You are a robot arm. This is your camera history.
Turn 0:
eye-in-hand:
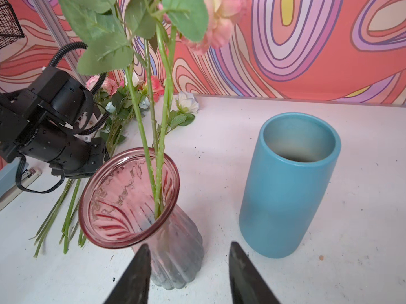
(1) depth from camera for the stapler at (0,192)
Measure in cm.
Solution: About 42.7 cm.
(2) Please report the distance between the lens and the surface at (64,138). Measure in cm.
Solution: Maybe 29.2 cm.
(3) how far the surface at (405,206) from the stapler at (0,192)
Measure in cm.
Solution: My estimate is 84.3 cm.
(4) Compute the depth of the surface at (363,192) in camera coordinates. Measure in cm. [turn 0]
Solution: It's 38.1 cm away.
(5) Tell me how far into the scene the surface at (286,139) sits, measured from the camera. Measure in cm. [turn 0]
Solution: 23.6 cm, roughly.
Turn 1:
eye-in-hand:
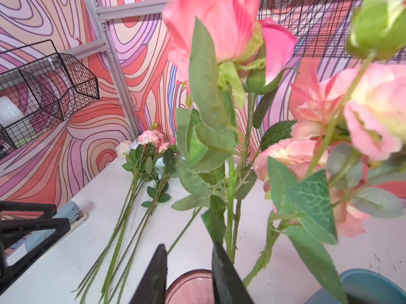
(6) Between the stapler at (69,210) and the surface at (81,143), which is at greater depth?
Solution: The surface at (81,143) is further away.
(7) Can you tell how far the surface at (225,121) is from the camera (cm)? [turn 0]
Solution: Maybe 55.1 cm.
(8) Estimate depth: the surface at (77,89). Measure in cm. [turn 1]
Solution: Approximately 57.4 cm.
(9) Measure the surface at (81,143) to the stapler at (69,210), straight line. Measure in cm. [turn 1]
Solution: About 25.6 cm apart.
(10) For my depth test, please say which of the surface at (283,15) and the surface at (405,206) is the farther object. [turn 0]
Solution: It's the surface at (283,15).
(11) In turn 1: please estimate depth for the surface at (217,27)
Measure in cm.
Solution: Estimated at 12.4 cm.
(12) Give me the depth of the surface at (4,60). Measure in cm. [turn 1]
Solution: Estimated at 42.4 cm.
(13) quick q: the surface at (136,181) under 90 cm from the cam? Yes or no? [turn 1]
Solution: yes
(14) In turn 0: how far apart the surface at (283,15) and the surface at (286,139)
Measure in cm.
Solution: Best guess: 39.6 cm.
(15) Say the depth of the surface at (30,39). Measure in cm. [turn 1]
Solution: About 46.7 cm from the camera.
